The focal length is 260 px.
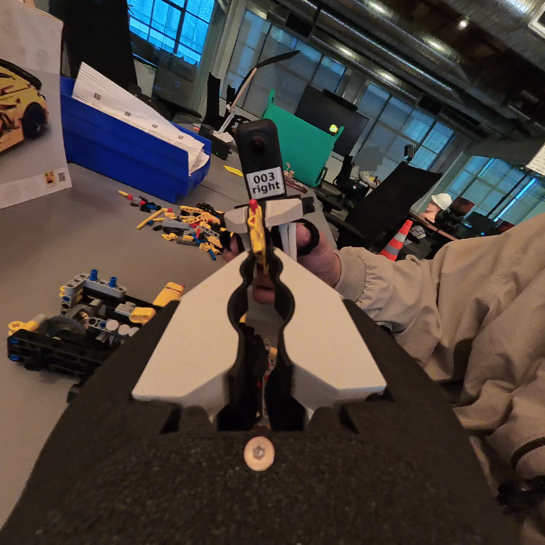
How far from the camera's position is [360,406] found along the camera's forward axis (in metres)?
0.062

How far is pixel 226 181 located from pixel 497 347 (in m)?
0.712

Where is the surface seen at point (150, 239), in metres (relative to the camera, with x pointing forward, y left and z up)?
(0.357, 0.173, 0.047)

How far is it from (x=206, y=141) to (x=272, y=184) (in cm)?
40.4

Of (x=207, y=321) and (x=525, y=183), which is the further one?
(x=525, y=183)

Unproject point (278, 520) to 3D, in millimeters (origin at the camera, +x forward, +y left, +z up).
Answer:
(41, -1, -40)

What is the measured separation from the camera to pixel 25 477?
13.2 cm

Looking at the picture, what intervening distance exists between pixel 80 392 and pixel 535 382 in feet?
1.317

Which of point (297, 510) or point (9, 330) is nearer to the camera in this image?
point (297, 510)

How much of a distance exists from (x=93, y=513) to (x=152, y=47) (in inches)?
265.71

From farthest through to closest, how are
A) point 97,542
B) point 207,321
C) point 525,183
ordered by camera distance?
point 525,183 → point 207,321 → point 97,542

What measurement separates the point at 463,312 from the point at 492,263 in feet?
0.259

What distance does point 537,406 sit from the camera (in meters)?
0.271

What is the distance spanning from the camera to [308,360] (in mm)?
73

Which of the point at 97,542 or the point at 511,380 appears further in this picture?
the point at 511,380

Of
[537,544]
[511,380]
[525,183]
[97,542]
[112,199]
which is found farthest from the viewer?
[525,183]

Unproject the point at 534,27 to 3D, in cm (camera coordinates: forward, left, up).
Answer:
(254.0, -248.2, 232.5)

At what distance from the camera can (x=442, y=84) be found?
4.604 m

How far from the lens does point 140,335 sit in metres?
0.079

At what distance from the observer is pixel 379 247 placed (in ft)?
10.733

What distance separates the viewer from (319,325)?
0.278ft

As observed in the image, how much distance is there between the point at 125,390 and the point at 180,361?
0.048 ft

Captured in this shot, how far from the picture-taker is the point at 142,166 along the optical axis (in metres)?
0.442
